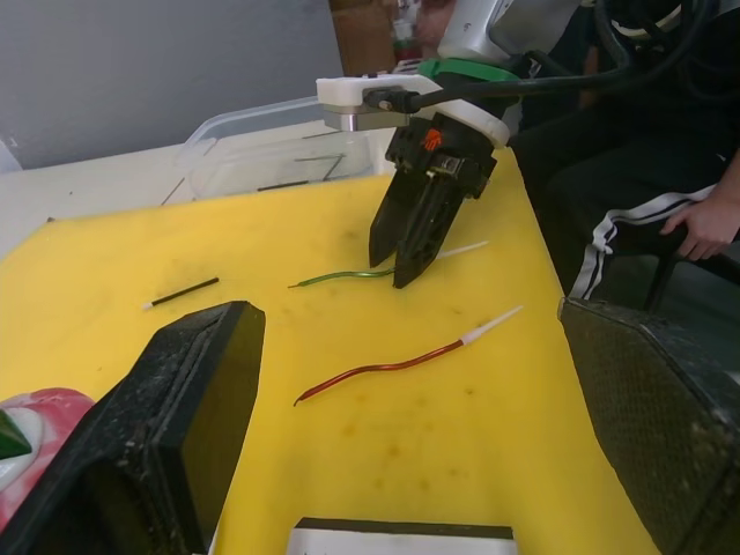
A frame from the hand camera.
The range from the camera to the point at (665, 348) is 0.069 m.
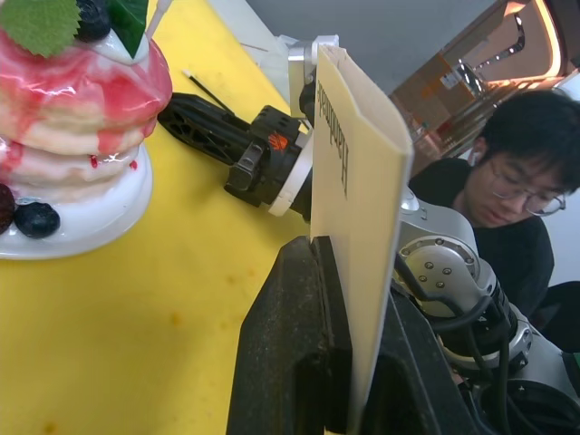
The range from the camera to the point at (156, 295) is 0.171 m.
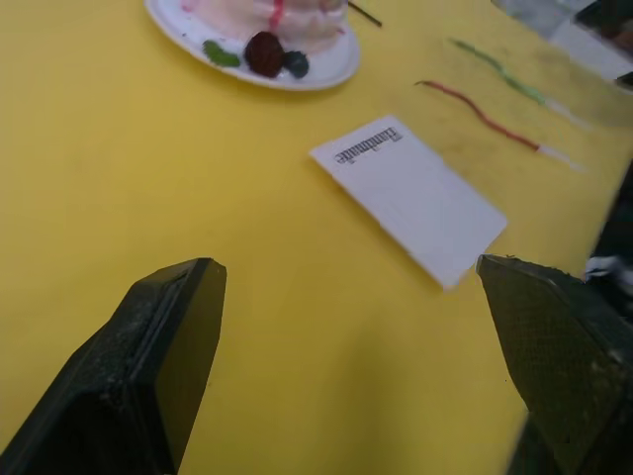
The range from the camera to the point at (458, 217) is 0.191 m.
